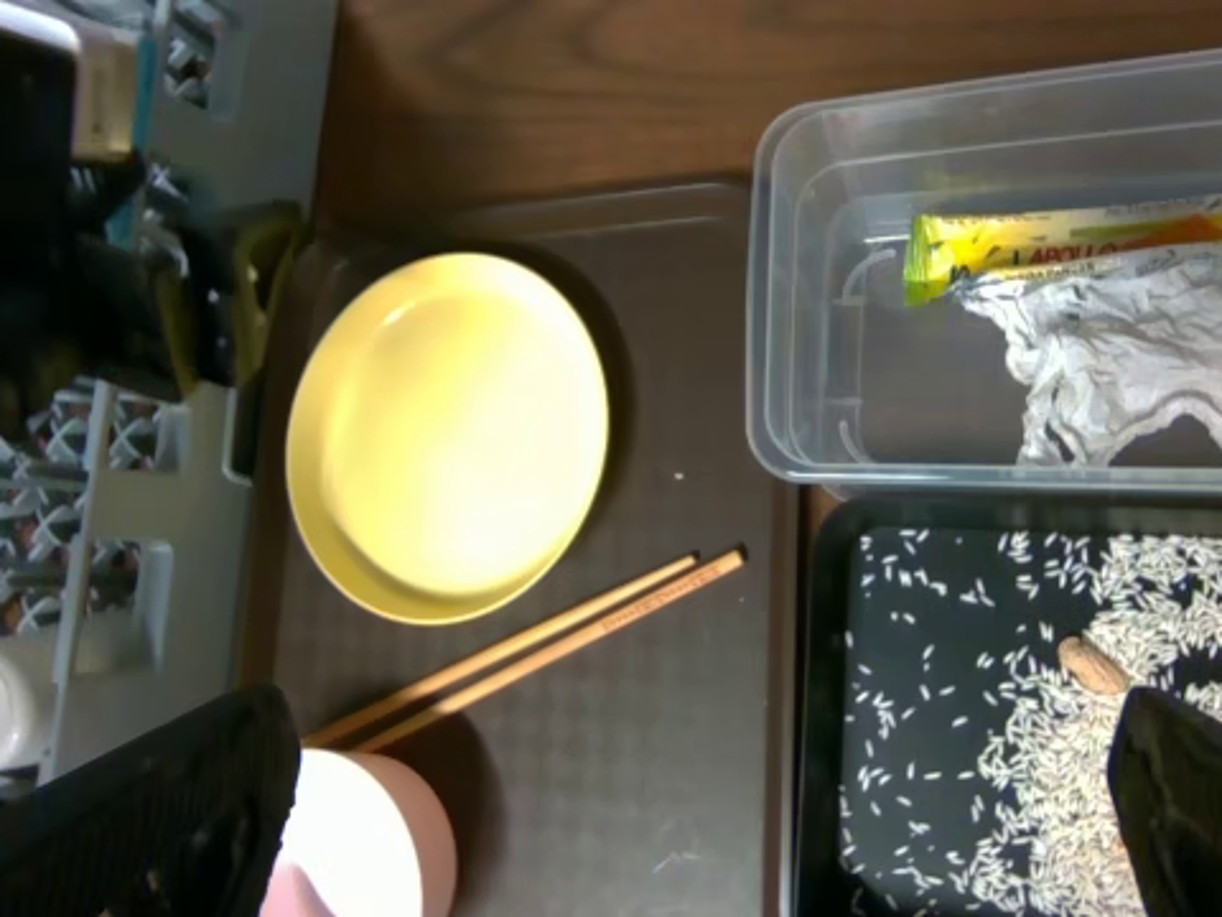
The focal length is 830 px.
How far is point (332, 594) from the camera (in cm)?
43.8
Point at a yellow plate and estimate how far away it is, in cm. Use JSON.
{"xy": [449, 429], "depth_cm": 42.7}
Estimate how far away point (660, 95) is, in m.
0.424
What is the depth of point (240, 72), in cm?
44.1
